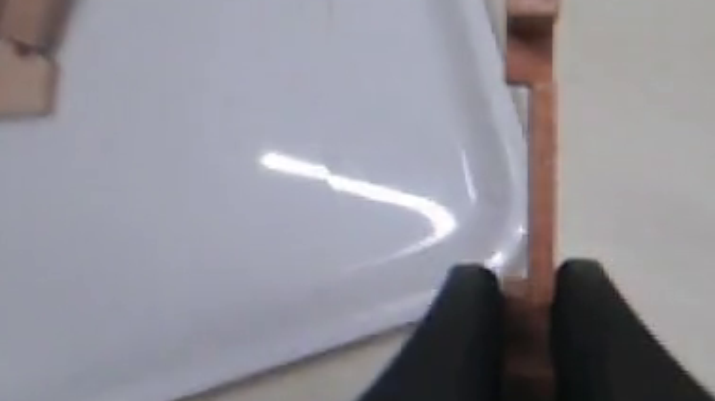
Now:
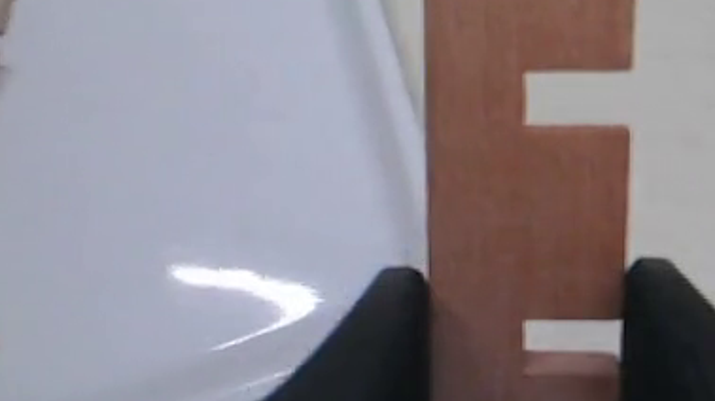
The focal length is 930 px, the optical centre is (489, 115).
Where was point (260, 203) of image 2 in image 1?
[349, 131]
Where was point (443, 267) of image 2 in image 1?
moved
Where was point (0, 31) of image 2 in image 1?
out of view
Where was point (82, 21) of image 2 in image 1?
out of view
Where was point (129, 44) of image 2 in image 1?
out of view
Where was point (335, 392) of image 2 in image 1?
on the gripper
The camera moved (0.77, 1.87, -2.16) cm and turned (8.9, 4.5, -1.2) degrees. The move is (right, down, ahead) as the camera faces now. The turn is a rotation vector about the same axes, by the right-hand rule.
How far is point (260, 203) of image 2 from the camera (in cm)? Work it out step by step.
Match in image 1: (349, 131)
Lens distortion: small
Corrected for the turn = (349, 131) rotated by (-8.9, -4.5, 1.2) degrees = (269, 275)
Shift in y = 275 - 203 = 72 px
Pixels from centre = 275 - 115 = 160 px
Depth = (focal length * move down - pixels from centre * move ahead) / shift = (930 * 1.87 - 160 * (-2.16)) / 72 = (1739.1 - (-345.6)) / 72 = 2084.7 / 72 = 29.0 cm
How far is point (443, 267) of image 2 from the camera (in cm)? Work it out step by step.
Match in image 1: it moved, so can't triangulate
Depth by eye: about 11.6 cm
